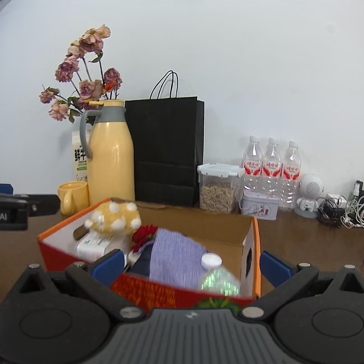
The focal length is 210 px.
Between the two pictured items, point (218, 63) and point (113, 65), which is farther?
point (113, 65)

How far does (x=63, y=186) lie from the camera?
571 mm

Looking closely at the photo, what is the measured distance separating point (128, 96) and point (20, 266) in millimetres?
666

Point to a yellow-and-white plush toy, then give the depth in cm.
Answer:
(117, 217), 31.7 cm

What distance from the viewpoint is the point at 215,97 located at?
0.648m

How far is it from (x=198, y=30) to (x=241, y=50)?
0.176 meters

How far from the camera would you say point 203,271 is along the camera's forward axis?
0.275 m

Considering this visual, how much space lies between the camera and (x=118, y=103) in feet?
1.740

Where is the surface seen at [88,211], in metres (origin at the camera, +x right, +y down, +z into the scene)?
(-0.192, 0.057, 0.394)

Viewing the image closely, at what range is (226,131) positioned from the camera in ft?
2.173

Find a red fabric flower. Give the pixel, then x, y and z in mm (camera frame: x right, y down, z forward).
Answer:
(145, 234), at (-65, 90, 351)

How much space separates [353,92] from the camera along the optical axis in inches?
19.22

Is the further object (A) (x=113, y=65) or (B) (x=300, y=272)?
(A) (x=113, y=65)

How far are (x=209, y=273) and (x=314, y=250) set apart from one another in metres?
0.313

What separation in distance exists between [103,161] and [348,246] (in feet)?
2.215

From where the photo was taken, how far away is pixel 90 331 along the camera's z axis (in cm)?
4.1

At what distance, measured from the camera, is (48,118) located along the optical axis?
879 millimetres

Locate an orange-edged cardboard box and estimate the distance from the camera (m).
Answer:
[254,238], 0.309 m

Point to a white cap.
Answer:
(211, 261)

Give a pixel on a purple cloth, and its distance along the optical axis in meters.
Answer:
(175, 255), 0.303 meters

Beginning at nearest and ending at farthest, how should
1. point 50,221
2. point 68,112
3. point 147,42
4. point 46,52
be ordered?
point 50,221
point 68,112
point 147,42
point 46,52

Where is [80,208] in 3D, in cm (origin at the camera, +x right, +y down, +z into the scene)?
(-29.2, 7.0, 54.6)
